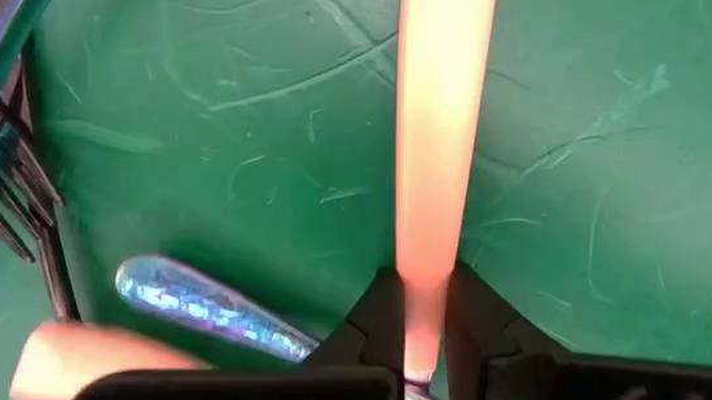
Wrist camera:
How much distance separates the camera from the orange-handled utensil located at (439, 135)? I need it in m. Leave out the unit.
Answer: 0.077
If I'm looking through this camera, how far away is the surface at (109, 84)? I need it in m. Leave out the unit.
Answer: 0.090
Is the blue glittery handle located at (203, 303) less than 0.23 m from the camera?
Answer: yes
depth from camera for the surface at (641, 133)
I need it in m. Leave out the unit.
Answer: 0.086
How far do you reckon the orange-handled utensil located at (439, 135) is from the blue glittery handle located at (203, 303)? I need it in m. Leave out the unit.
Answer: 0.063
